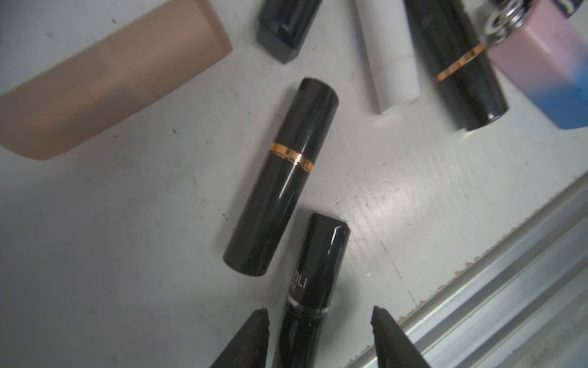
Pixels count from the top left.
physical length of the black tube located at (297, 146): 3.2 in.
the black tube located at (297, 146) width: 0.7 in.
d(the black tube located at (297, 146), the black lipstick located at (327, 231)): 1.5 in.
